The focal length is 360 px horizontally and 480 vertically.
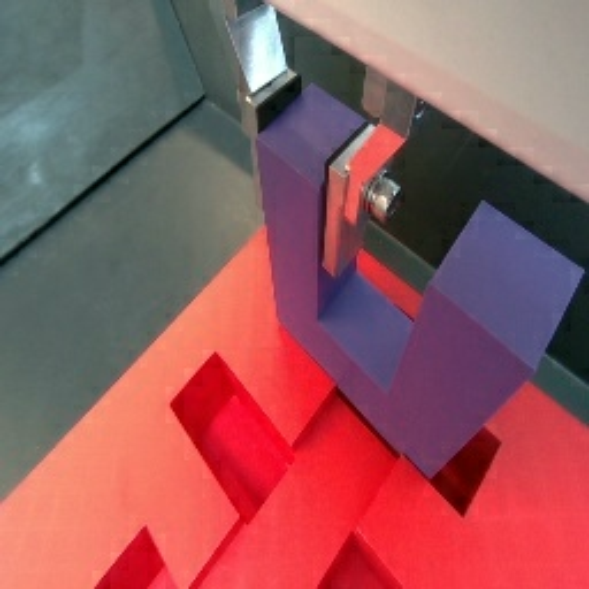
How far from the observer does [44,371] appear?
0.279 metres

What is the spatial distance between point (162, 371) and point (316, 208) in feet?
0.425

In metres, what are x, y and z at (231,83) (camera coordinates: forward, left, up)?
(0.369, 0.059, 0.163)

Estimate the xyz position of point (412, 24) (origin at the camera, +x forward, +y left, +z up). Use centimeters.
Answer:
(6.9, -2.4, 3.9)

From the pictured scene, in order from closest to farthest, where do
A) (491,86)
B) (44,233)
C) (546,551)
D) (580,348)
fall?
(491,86), (546,551), (580,348), (44,233)

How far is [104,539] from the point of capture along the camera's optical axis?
0.169 metres

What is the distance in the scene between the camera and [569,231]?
0.662 ft

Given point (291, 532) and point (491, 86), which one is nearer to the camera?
point (491, 86)

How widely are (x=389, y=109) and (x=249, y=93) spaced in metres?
0.050

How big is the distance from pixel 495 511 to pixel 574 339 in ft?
0.391

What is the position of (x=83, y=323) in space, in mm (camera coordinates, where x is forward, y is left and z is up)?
(296, 169, -18)

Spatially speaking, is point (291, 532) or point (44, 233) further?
point (44, 233)

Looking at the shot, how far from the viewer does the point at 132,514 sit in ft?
0.565

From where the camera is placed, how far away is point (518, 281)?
9.9 centimetres

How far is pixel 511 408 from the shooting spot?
0.564 ft

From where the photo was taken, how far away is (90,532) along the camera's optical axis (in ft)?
0.560

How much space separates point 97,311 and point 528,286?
0.302 m

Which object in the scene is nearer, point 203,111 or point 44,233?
point 44,233

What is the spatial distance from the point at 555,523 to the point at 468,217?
14.5 cm

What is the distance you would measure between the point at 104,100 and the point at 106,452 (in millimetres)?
303

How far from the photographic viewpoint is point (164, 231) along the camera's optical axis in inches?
13.06

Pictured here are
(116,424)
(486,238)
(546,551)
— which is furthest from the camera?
(116,424)

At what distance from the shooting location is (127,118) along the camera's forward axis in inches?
15.11
